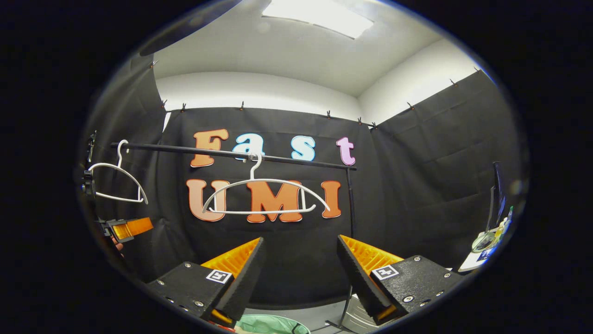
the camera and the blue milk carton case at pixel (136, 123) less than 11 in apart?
I don't see a blue milk carton case.
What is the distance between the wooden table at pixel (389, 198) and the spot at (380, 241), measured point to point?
The camera can't see the wooden table from here.
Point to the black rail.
(231, 153)
